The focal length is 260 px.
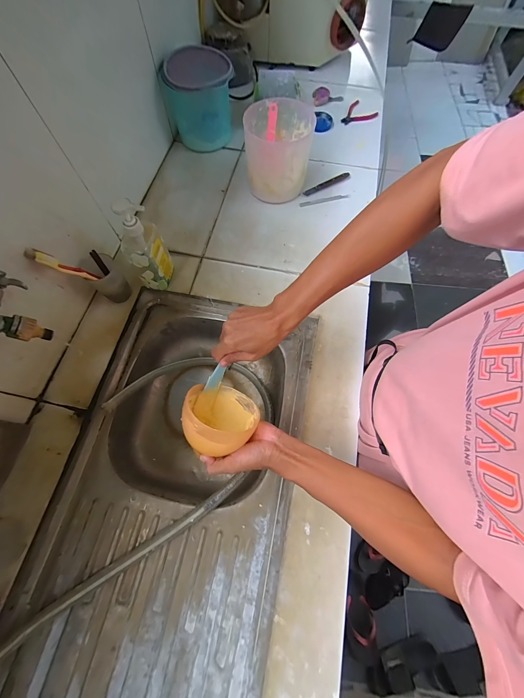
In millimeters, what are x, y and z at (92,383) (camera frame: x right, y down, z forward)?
(-341, 69, 522)

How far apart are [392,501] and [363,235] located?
32.7 centimetres

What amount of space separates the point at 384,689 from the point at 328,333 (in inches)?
53.35

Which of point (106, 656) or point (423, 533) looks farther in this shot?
point (106, 656)

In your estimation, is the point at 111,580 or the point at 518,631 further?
the point at 111,580

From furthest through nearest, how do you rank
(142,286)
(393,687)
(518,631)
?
(393,687) > (142,286) > (518,631)

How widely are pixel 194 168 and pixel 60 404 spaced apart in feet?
2.334

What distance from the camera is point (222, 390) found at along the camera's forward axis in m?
0.451

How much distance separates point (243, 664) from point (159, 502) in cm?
25.0

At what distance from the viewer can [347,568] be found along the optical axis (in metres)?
0.418

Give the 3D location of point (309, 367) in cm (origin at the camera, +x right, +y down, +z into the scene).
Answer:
(9.6, 3.8, 53.6)

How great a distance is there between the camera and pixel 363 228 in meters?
0.313

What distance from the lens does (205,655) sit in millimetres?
381

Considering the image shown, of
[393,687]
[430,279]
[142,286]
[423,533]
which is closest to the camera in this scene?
[423,533]

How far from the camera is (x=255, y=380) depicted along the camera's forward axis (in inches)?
25.10

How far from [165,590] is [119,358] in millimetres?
403

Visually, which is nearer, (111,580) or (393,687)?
(111,580)

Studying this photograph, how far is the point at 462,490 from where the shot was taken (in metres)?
0.246

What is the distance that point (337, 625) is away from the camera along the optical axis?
1.270ft

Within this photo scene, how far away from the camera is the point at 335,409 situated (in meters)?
0.509

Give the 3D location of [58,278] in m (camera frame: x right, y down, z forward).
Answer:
(-0.385, -0.133, 0.488)

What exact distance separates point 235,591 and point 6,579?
352mm

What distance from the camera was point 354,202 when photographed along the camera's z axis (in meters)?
0.700
